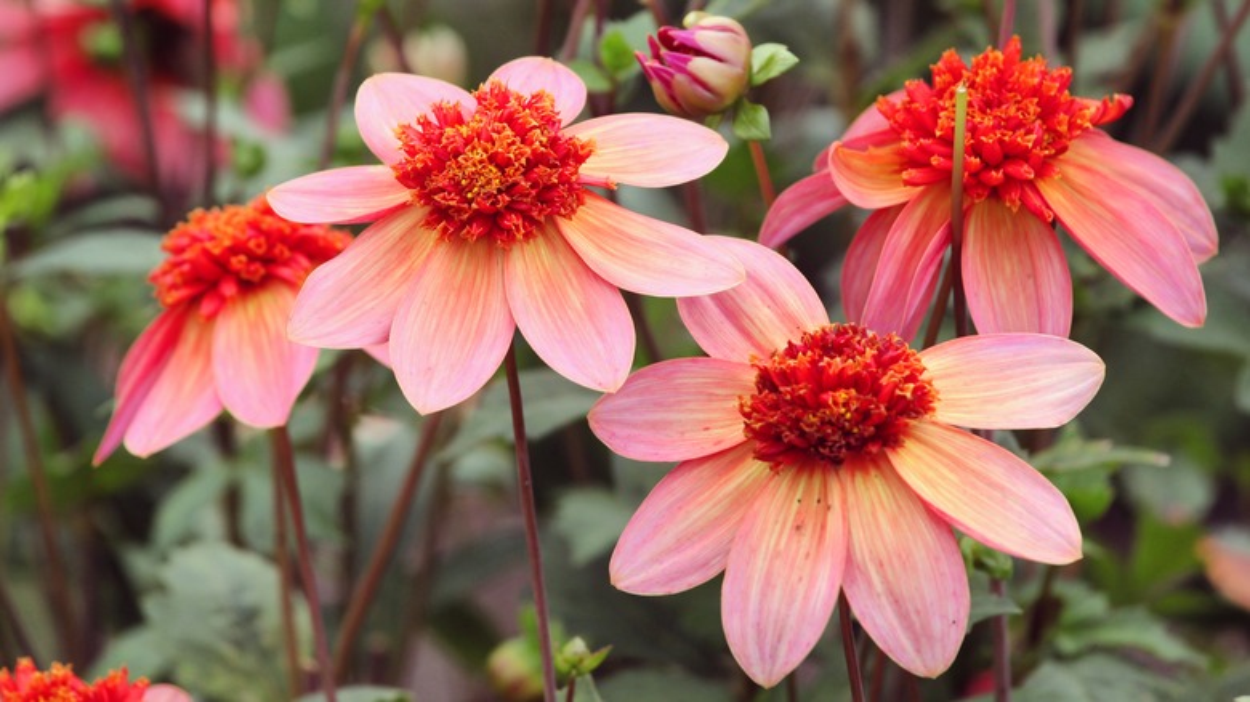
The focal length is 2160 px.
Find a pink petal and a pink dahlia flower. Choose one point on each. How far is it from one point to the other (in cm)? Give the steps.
Pink petal: at (784, 572), depth: about 35.3 cm
Pink dahlia flower: at (835, 472), depth: about 36.5 cm
Difference in the image plane: about 1.9 cm
Depth difference = 36.5 - 35.3 = 1.2 cm
Total distance = sqrt(difference in the image plane^2 + depth difference^2) = sqrt(1.9^2 + 1.2^2) = 2.2 cm
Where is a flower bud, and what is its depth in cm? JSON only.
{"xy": [699, 66], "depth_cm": 39.3}
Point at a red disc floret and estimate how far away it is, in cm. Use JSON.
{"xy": [992, 124], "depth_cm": 39.1}
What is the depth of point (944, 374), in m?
0.372
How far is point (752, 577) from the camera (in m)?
0.354
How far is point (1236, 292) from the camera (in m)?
0.567
